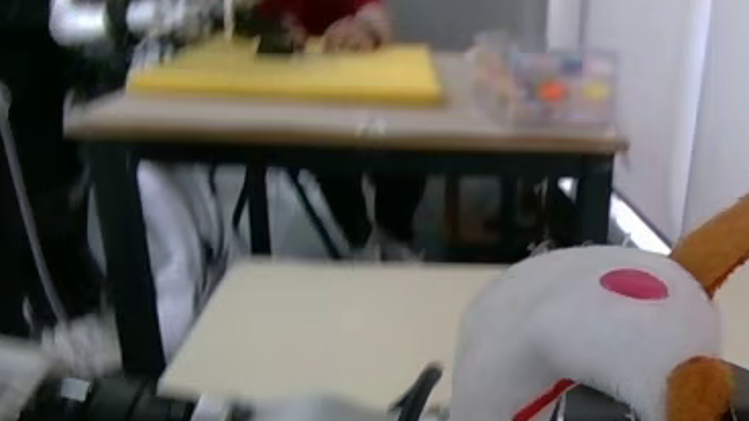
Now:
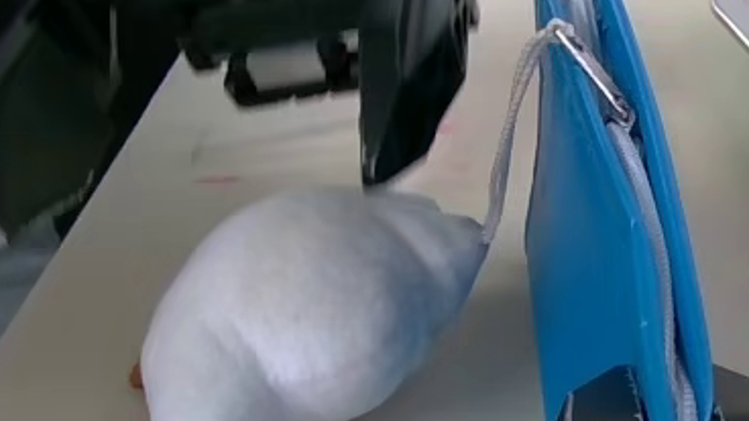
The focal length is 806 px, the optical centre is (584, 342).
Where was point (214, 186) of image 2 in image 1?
out of view
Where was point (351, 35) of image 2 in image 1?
out of view
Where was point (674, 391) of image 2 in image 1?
moved
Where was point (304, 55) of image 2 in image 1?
out of view
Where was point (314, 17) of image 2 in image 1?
out of view
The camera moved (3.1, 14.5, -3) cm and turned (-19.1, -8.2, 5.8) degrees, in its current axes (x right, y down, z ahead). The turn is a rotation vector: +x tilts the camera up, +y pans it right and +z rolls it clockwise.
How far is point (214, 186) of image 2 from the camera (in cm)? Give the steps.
In image 1: out of view, so can't triangulate
Estimated depth ≈ 28.6 cm
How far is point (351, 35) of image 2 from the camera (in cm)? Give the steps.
In image 1: out of view, so can't triangulate
Estimated depth ≈ 19.6 cm
